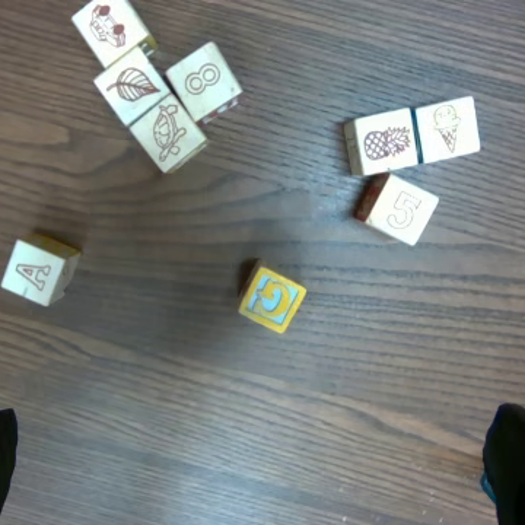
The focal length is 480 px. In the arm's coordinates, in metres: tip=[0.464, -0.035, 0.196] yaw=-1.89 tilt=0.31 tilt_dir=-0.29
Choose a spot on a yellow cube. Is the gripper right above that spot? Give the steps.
Yellow cube: pixel (274, 293)
Spot straight below the gripper: (233, 270)
Gap right in the picture ≈ 0.023 m
Gap up in the picture ≈ -0.008 m
Picture right, in the arm's axes = (cos(yaw), sin(yaw)) = (cos(-1.89), sin(-1.89)) = (-0.314, -0.949)
Picture up, in the arm's axes = (-sin(yaw), cos(yaw)) = (0.949, -0.314)
Move = gap right × picture right + gap up × picture up = 0.023 × (-0.314, -0.949) + (-0.008) × (0.949, -0.314) = (-0.015, -0.019) m
Target = tip + move = (0.464, -0.035) + (-0.015, -0.019) = (0.449, -0.054) m
Length of the move = √((-0.015)² + (-0.019)²) = 0.024 m
Lined up (within 0.02 m)? 0.024 ≥ 0.02, so no
